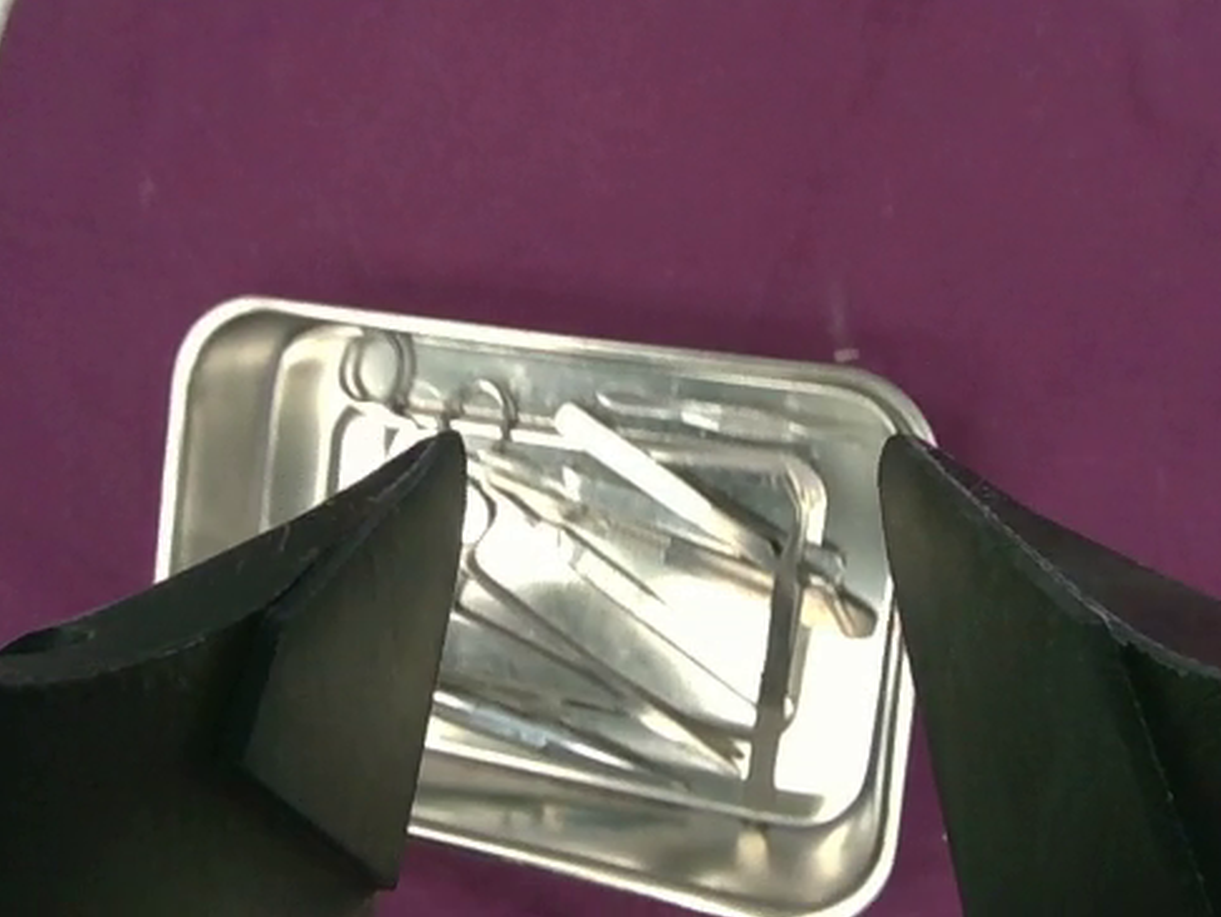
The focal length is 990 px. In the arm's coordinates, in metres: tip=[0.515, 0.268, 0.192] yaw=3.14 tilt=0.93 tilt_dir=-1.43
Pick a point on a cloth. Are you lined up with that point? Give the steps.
Cloth: at (400, 18)
Going straight down, the gripper lands at: (779, 412)
Error right in the image ≈ -0.131 m
Error up in the image ≈ 0.137 m
Image right, in the arm's axes = (cos(yaw), sin(yaw)) = (cos(3.14), sin(3.14)) = (-1.000, 0.002)
Image up, in the arm's axes = (-sin(yaw), cos(yaw)) = (-0.002, -1.000)
Move = error right × image right + error up × image up = -0.131 × (-1.000, 0.002) + 0.137 × (-0.002, -1.000) = (0.131, -0.137) m
New position = tip + move = (0.515, 0.268) + (0.131, -0.137) = (0.646, 0.131) m
Distance to move = √(0.131² + (-0.137)²) = 0.190 m
Lined up (within 0.02 m)? 0.190 ≥ 0.02, so no
